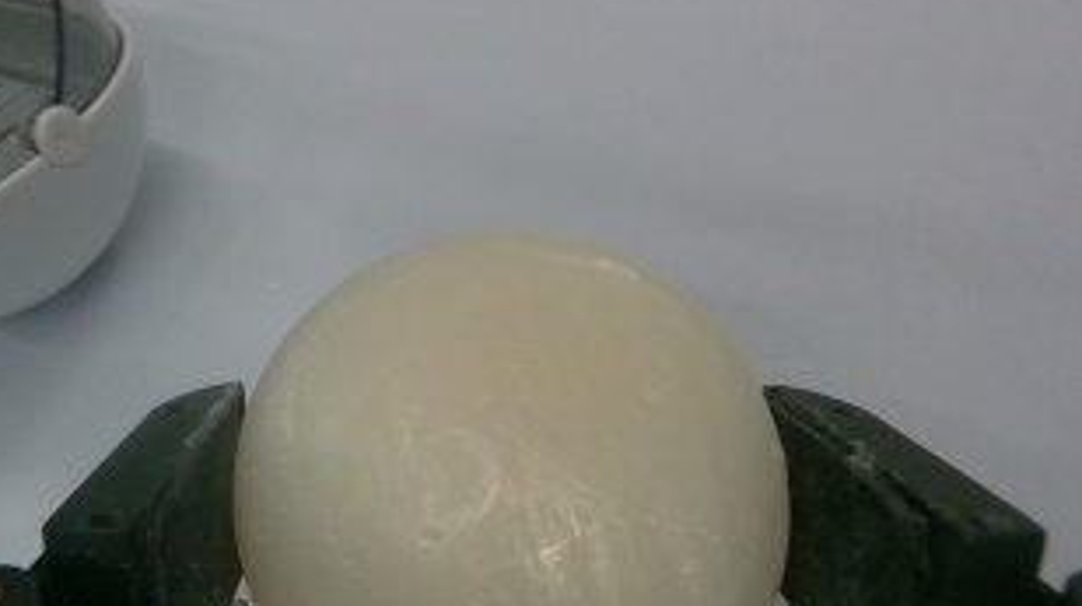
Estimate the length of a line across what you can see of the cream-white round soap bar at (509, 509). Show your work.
Physical size: about 6.0 cm
Edges: (239, 509), (786, 509)
Size in pixels = 786 - 239 = 547 px
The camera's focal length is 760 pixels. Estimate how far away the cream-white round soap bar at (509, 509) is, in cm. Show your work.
Distance from the camera = focal length * physical size / size in pixels = 760 * 6.0 / 547 = 8.3 cm
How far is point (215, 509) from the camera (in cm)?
8.2
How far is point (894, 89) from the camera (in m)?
0.171
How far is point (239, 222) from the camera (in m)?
0.181
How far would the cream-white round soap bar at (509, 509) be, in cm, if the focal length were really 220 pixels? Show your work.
Distance from the camera = focal length * physical size / size in pixels = 220 * 6.0 / 547 = 2.4 cm
